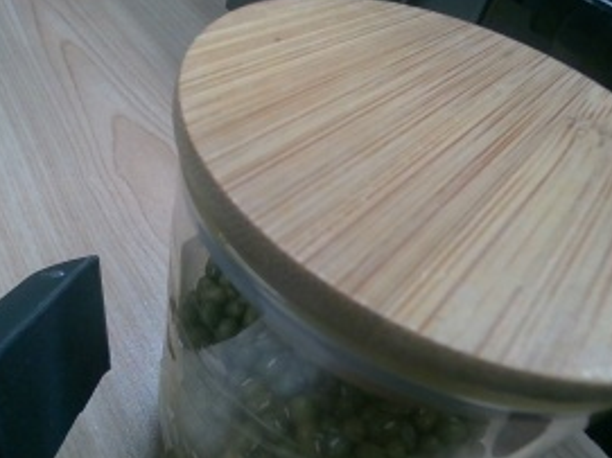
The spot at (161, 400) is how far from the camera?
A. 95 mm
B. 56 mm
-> A
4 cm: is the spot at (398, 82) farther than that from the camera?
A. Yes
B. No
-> A
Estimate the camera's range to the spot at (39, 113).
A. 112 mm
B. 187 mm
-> B
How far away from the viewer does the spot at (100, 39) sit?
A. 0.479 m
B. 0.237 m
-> B
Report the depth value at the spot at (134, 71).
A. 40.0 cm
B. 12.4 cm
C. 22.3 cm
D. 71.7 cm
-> C
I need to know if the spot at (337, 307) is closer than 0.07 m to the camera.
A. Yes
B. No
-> A
